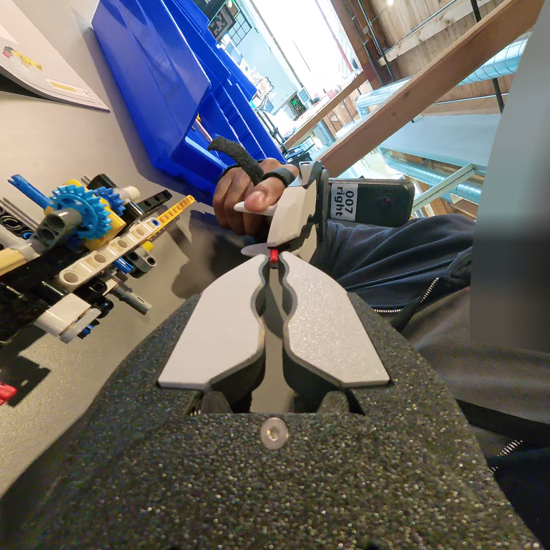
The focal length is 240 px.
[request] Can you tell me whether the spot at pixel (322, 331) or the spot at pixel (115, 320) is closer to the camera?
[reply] the spot at pixel (322, 331)
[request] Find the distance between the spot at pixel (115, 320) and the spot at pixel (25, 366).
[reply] around 0.042 metres
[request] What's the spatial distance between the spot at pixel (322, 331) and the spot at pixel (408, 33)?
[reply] around 5.670 metres
